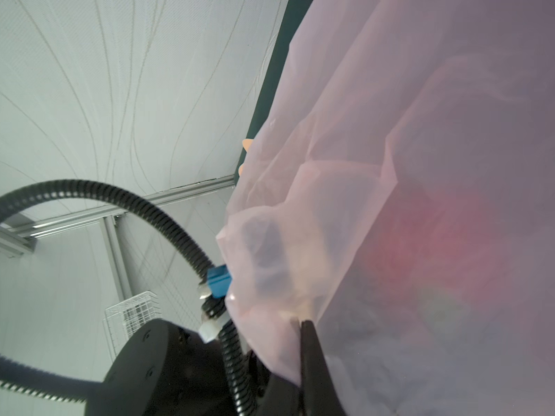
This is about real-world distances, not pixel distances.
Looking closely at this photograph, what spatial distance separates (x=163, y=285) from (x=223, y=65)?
59.2 centimetres

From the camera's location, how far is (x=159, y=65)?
16.69 inches

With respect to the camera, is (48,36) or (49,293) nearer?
(48,36)

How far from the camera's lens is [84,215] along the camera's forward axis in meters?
0.725

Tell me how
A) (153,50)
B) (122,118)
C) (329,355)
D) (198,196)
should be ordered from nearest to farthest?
1. (329,355)
2. (153,50)
3. (122,118)
4. (198,196)

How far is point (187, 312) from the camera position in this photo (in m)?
0.715

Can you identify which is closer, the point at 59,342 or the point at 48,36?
the point at 48,36

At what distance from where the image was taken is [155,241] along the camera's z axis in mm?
771

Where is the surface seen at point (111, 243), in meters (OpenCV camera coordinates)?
(-0.478, 0.094, 0.725)

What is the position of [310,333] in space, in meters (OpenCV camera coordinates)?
(0.012, 0.041, 0.082)

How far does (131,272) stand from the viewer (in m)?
0.727

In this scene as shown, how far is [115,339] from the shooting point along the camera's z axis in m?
0.627

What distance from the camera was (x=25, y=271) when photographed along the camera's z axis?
2.167 feet

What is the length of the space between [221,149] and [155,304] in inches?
18.17

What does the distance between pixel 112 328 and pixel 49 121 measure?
0.466 meters

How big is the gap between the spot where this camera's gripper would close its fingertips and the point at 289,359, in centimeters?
2.4

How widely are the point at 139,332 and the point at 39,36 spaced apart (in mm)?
398

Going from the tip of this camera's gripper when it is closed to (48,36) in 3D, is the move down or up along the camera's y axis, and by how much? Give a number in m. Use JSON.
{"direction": "up", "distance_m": 0.260}

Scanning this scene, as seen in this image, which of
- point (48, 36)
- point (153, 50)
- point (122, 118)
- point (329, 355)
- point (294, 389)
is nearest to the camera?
point (294, 389)

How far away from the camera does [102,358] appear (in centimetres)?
63.4

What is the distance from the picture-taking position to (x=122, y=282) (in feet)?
2.291

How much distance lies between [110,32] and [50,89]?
136 millimetres

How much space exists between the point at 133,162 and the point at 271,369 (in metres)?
0.683

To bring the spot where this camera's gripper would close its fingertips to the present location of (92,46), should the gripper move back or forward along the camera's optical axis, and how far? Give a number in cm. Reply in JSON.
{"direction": "forward", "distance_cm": 26.3}

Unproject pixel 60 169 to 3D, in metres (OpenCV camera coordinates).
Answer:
(-0.466, -0.079, 0.547)

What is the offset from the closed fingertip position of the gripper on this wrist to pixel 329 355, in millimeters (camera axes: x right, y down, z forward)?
(20, 24, 26)

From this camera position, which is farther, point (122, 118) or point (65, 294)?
point (65, 294)
